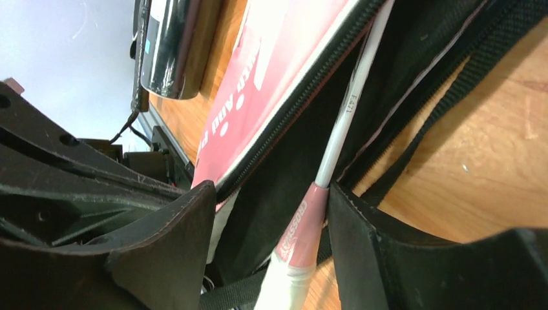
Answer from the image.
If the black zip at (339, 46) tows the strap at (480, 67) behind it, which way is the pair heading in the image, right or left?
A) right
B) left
B
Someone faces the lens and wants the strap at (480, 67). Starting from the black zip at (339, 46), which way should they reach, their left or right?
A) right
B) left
B
